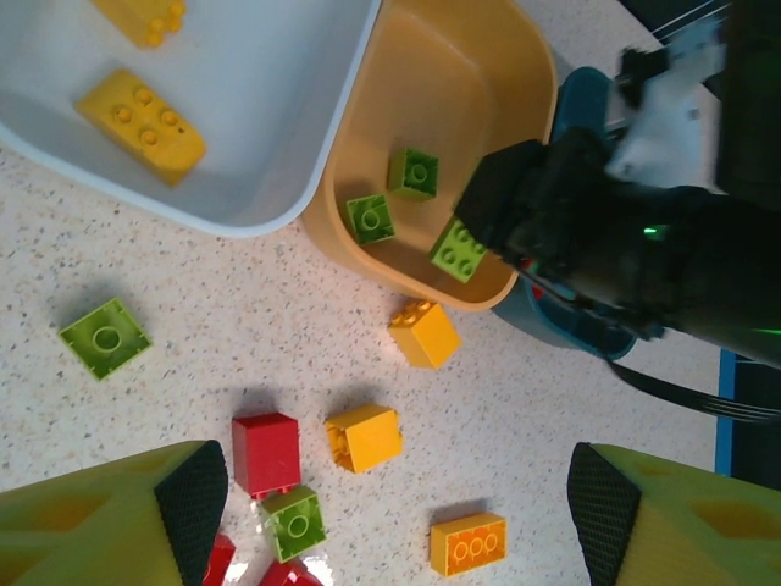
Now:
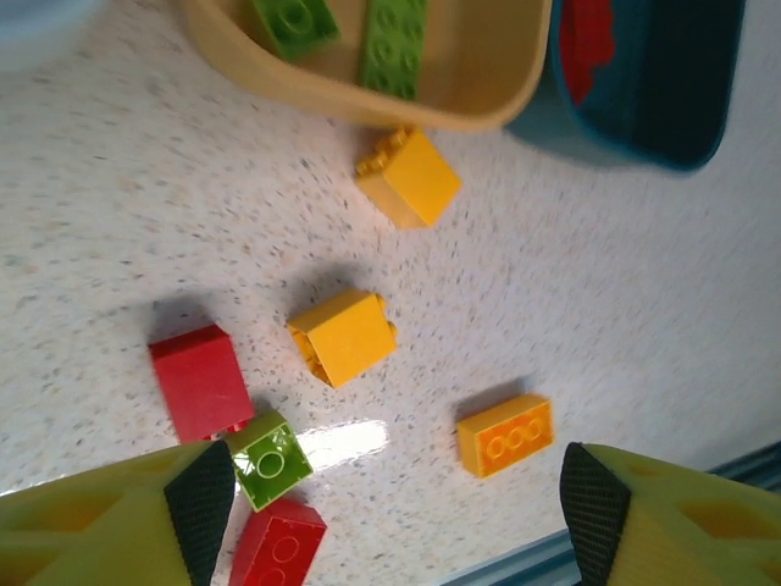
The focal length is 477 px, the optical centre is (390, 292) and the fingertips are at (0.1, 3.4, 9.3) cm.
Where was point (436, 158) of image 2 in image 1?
[446, 323]
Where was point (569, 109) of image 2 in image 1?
[533, 303]
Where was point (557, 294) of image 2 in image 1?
[517, 435]
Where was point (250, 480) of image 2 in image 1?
[281, 536]
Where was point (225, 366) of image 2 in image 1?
[289, 442]
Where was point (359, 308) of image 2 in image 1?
[383, 417]
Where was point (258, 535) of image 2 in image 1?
[278, 582]
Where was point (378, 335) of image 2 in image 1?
[391, 440]
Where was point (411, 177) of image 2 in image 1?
[429, 332]
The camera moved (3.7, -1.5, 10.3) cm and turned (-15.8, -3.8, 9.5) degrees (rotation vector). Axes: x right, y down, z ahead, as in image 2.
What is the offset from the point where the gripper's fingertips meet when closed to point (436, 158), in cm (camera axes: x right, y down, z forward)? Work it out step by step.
In image 1: (446, 323)
Lens distortion: small
Corrected for the turn = (446, 323) rotated by (15.8, 3.8, -9.5) degrees = (473, 177)
Parallax in x = 473 - 436 = 37 px
Pixels from centre = 473 - 390 = 83 px
Depth = (focal length * move right - pixels from centre * move ahead) / parallax = (477 * 3.7 - 83 * 10.3) / 37 = (1764.9 - 854.9) / 37 = 910 / 37 = 24.6 cm
Right of the camera = (x - centre x) * depth / focal length = (436 - 390) * 24.6 / 477 = 2.4 cm
Down from the camera = (y - centre y) * depth / focal length = (158 - 292) * 24.6 / 477 = -6.9 cm
From the fingertips = (right, down, depth) - fingertips = (2.4, -6.9, 24.6) - (0.1, 3.4, 9.3) = (2.3, -10.3, 15.3) cm
Would closing now pinch that exact spot? no
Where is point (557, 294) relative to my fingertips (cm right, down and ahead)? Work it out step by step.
In image 1: (517, 435)
Lens distortion: small
Corrected for the turn = (517, 435) rotated by (15.8, 3.8, -9.5) degrees = (557, 277)
Parallax in y = 277 - 294 = -17 px
Pixels from centre = 277 - 292 = -15 px
Depth = (focal length * move down - pixels from centre * move ahead) / parallax = (477 * (-1.5) - (-15) * 10.3) / (-17) = (-715.5 - (-154.5)) / (-17) = -561 / (-17) = 33.0 cm
Right of the camera = (x - centre x) * depth / focal length = (557 - 390) * 33.0 / 477 = 11.6 cm
Down from the camera = (y - centre y) * depth / focal length = (294 - 292) * 33.0 / 477 = 0.1 cm
From the fingertips = (right, down, depth) - fingertips = (11.6, 0.1, 33.0) - (0.1, 3.4, 9.3) = (11.5, -3.3, 23.7) cm
Would closing now pinch that exact spot? no
